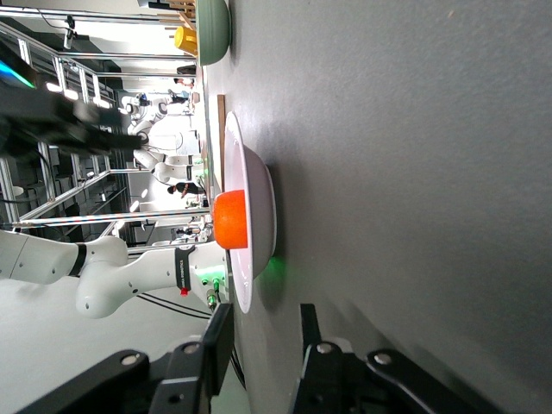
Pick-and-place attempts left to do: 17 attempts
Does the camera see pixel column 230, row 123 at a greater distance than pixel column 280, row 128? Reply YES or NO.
YES.
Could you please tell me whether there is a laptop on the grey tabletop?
No, there is no laptop on the grey tabletop.
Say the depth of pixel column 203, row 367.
108 millimetres.
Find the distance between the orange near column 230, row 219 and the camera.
344 millimetres.
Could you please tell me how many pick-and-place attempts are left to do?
17 attempts
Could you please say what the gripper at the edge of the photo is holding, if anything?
Nothing, its jaws are empty.
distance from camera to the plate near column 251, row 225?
274 millimetres.
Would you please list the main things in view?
There is a pale pinkish dish with an orange object, a green bowl, a yellow cup, white robot arms, black gripper fingers and a grey tabletop.
